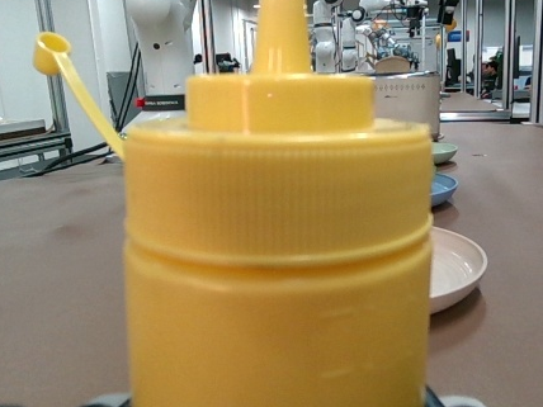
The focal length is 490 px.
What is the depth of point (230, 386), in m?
0.079
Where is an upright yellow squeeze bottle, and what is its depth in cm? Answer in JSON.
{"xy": [279, 260], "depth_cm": 7.7}
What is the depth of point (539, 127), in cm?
155.9
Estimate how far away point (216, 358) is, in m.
0.079
